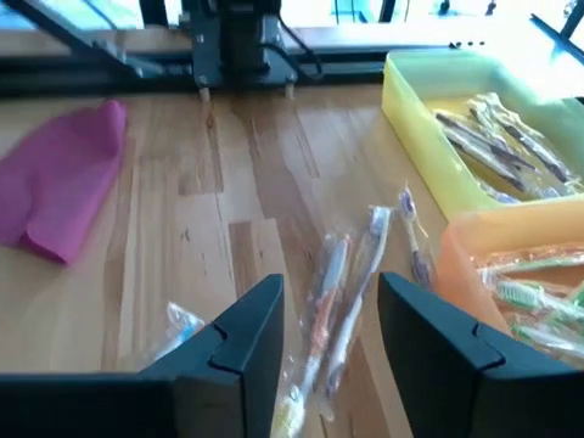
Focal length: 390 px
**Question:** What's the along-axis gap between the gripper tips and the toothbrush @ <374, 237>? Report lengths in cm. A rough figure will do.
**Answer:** Approx. 24 centimetres.

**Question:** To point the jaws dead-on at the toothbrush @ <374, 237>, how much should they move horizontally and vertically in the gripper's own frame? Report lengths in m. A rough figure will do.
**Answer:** To center the toothbrush @ <374, 237> on the tool axis, the gripper moves 0.06 metres to the right and 0.09 metres down.

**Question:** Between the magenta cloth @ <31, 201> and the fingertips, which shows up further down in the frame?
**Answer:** In the frame, the fingertips appear further down.

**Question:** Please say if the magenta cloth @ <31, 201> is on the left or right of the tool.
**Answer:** Pretty sure it's left.

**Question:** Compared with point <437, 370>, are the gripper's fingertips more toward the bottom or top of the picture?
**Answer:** The gripper's fingertips are nearer the top of the picture than point <437, 370>.

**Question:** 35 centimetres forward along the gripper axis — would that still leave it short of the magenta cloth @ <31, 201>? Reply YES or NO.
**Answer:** NO

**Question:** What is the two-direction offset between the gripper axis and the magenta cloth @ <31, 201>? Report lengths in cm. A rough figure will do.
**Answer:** It's 26 centimetres to the left and 5 centimetres down in the gripper's frame.

